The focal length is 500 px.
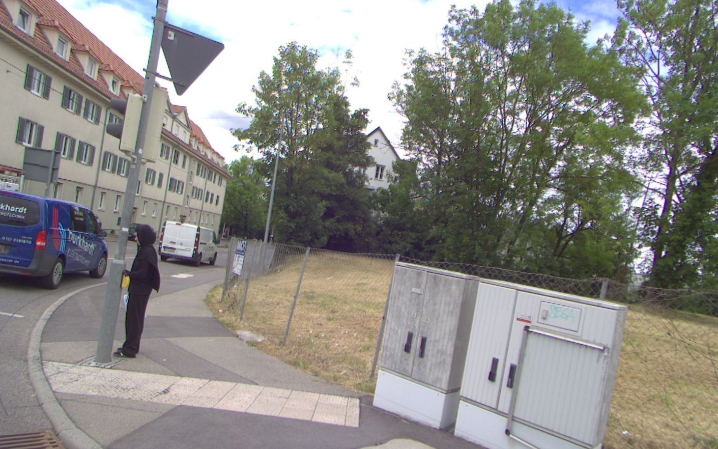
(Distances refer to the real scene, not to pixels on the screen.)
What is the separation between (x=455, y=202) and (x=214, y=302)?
1802 cm

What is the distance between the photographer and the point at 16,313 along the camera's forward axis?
7577 millimetres

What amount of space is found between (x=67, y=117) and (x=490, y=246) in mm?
27714

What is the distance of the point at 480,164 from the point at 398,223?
879 cm

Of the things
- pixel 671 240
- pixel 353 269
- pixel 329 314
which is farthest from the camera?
pixel 353 269

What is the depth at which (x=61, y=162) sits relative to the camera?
3168 centimetres

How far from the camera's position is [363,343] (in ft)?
25.8

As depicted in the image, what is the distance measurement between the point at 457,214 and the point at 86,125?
25.8 m

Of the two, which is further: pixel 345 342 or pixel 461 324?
pixel 345 342

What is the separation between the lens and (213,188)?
7406 centimetres

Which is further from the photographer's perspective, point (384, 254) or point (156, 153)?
point (384, 254)

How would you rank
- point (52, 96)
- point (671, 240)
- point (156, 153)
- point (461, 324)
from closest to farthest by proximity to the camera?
1. point (461, 324)
2. point (156, 153)
3. point (671, 240)
4. point (52, 96)

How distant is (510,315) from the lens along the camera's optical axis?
14.1 ft

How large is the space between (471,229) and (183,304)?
19.1 meters

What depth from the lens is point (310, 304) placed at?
37.7 feet

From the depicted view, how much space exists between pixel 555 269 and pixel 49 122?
3116cm

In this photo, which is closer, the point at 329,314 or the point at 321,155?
the point at 329,314

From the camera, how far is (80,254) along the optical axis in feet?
37.8

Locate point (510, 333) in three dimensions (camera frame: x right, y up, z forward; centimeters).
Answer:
(128, -89, 426)

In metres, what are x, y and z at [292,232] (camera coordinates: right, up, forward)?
(-3.68, -0.43, 27.60)

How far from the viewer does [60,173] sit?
104 feet

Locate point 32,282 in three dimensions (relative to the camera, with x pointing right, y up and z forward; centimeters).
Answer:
(-725, -124, 1072)

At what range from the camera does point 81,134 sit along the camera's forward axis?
33757mm
